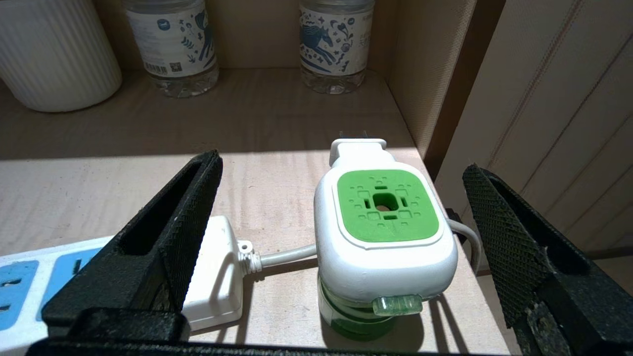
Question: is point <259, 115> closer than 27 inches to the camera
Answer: Yes

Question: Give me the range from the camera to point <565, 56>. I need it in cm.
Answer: About 46.5 centimetres

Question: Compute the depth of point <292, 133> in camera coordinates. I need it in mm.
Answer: About 279 millimetres

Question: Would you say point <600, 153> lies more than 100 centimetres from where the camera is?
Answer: No

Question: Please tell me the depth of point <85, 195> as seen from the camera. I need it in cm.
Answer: About 22.1 centimetres

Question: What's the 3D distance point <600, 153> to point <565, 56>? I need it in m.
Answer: About 0.282 metres

